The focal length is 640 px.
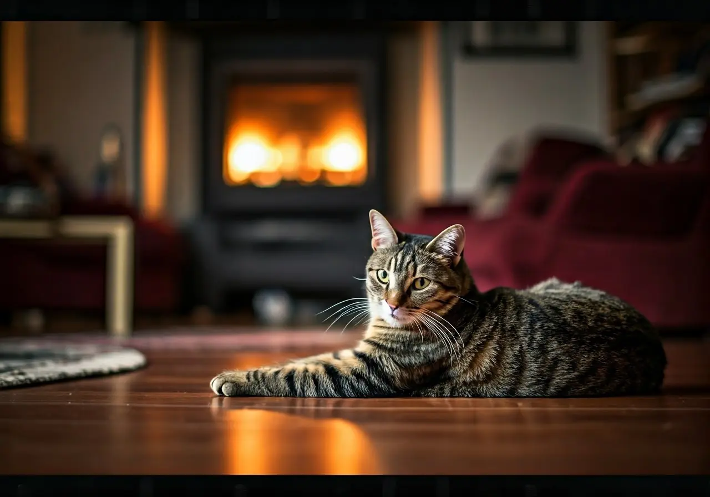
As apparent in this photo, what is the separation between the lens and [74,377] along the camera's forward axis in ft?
4.20

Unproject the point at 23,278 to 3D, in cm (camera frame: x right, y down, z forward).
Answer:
(-140, 13, 271)

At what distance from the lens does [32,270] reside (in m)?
2.72

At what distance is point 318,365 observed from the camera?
107 cm

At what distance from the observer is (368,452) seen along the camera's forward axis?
71cm

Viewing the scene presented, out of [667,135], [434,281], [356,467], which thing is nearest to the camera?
[356,467]

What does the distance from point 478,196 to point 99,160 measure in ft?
7.87

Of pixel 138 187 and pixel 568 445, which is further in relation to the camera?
pixel 138 187

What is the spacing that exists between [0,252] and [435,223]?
1832 mm

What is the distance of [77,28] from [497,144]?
2770 millimetres

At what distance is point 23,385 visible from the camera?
1.18 meters

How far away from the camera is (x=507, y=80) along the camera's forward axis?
164 inches

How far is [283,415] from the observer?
903mm

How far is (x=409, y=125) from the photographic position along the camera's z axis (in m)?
4.18

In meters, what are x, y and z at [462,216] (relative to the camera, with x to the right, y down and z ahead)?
(0.55, -0.17, 3.28)

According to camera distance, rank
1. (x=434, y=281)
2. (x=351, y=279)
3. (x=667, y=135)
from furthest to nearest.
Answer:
(x=351, y=279)
(x=667, y=135)
(x=434, y=281)

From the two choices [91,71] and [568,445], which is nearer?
[568,445]

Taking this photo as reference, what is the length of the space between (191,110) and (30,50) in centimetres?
104

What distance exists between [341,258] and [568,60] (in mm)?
1936

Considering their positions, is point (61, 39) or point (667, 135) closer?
point (667, 135)

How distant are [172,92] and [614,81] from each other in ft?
8.97

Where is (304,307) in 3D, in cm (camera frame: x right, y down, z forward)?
(-31, 36, 390)

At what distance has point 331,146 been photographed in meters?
4.08
